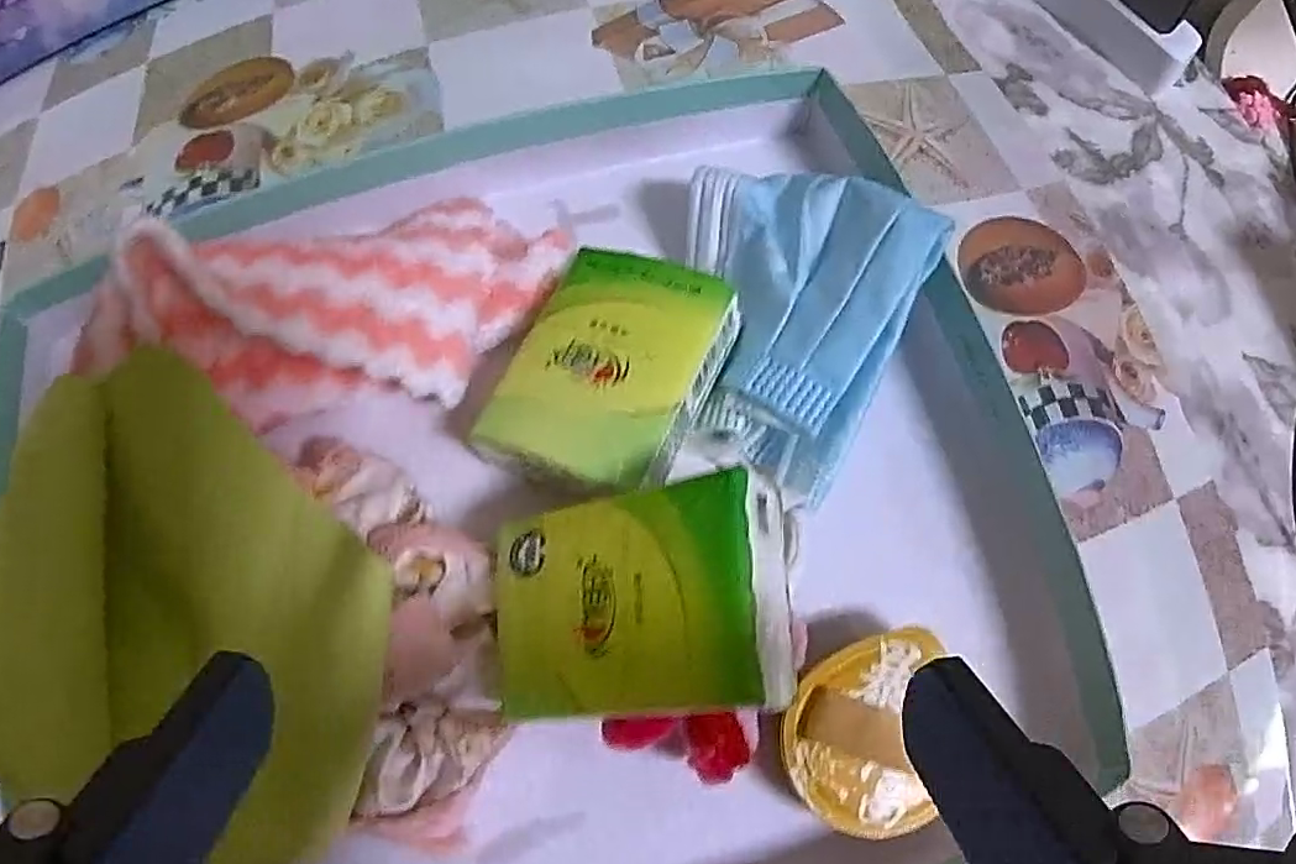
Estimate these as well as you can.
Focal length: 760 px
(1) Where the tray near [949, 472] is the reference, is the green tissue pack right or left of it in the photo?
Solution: left
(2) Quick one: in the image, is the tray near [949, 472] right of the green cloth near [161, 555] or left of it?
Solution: right
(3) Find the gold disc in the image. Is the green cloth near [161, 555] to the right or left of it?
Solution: left
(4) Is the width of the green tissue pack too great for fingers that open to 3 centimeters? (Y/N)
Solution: Y
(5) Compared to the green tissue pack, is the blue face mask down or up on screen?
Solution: up
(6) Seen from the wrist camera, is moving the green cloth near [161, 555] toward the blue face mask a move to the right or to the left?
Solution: right
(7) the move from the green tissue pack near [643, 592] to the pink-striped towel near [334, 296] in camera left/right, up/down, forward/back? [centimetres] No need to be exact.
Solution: left by 7 centimeters / up by 7 centimeters / forward by 3 centimeters
